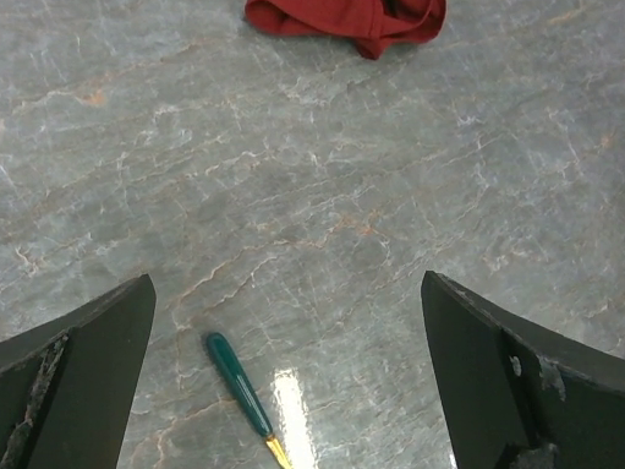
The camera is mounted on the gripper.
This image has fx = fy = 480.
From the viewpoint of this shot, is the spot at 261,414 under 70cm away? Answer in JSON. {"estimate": true}
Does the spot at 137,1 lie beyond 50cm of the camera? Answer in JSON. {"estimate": false}
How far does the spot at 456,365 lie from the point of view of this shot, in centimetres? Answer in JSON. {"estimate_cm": 12.1}
